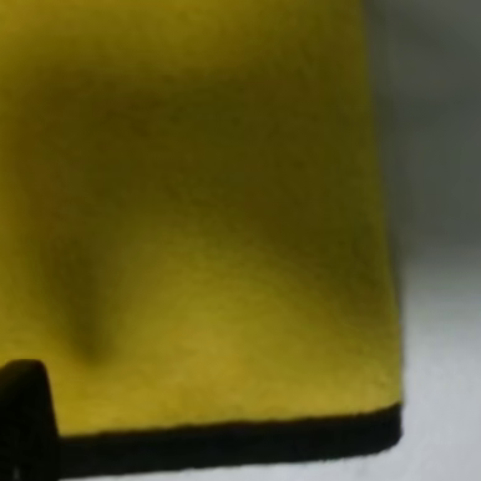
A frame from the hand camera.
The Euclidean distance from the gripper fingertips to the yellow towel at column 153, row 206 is 49 mm.
